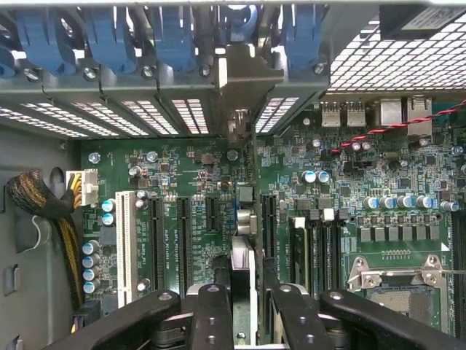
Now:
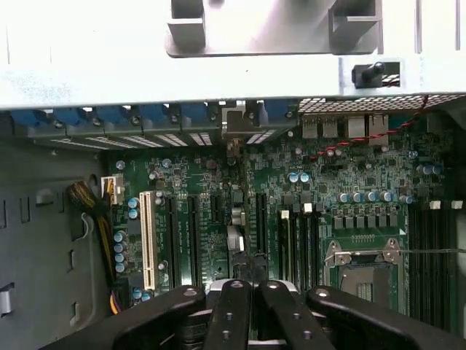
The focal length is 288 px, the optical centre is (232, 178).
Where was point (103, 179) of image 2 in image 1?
[68, 173]
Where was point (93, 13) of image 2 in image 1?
out of view
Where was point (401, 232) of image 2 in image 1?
[443, 248]
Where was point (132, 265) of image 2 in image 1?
[105, 285]
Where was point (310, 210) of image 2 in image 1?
[331, 217]
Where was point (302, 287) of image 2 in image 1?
hidden
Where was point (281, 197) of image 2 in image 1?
[294, 202]
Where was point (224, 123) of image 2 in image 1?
[223, 78]
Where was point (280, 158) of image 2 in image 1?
[293, 153]
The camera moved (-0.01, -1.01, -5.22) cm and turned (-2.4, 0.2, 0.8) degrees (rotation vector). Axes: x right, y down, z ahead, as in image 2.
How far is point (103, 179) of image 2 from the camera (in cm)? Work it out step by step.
In image 1: (68, 173)
Lens distortion: small
With the camera's turn undone = (68, 173) rotated by (2.4, -0.2, -0.8) degrees = (66, 163)
Disparity in x = 66 - 103 = -37 px
Pixels from centre = 66 - 232 = -166 px
Depth = (focal length × move right - pixels from centre × move ahead) / disparity = (288 × (-0.01) - (-166) × (-5.22)) / (-37) = (-2.88 - 866.52) / (-37) = -869.4 / (-37) = 23.5 cm
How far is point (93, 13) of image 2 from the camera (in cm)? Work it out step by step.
In image 1: out of view, so can't triangulate
Depth ≈ 27.2 cm
